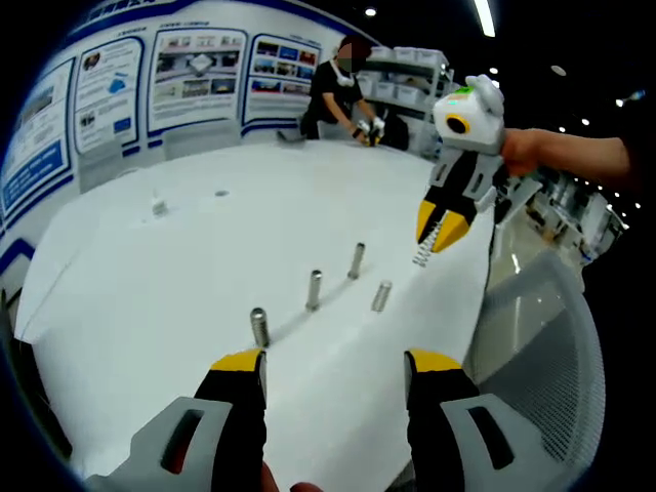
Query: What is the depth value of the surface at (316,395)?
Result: Roughly 17.8 cm.
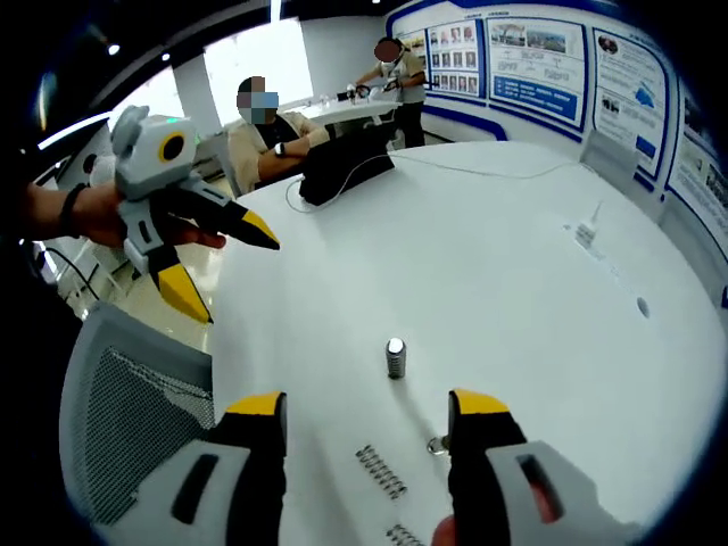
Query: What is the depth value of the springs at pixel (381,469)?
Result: Roughly 14.8 cm.
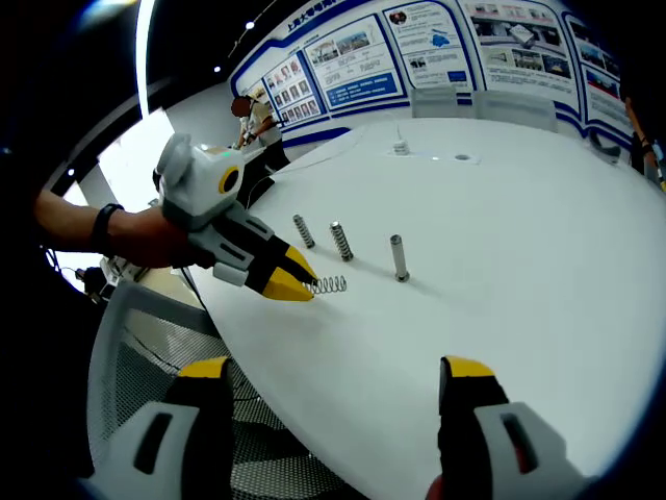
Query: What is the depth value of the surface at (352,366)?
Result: Roughly 18.7 cm.
